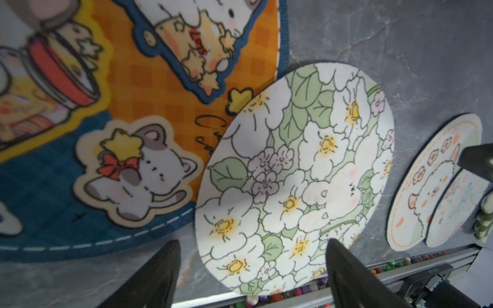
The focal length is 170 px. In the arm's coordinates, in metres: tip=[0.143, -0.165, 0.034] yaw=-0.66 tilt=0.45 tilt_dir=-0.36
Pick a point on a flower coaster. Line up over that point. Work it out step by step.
Flower coaster: pixel (296, 171)
Where the gripper would land: (233, 222)
Offset right in the image ≈ 0.047 m
Offset up in the image ≈ 0.025 m
Image right, in the arm's axes = (cos(yaw), sin(yaw)) = (cos(-0.66), sin(-0.66)) = (0.790, -0.613)
Image up, in the arm's axes = (-sin(yaw), cos(yaw)) = (0.613, 0.790)
Move = offset right · image right + offset up · image up = 0.047 · (0.790, -0.613) + 0.025 · (0.613, 0.790) = (0.052, -0.009) m
New position = tip + move = (0.143, -0.165) + (0.052, -0.009) = (0.195, -0.174) m
Length of the move = √(0.052² + (-0.009)²) = 0.053 m
Lined up before the move (within 0.02 m)? 0.053 ≥ 0.02, so no
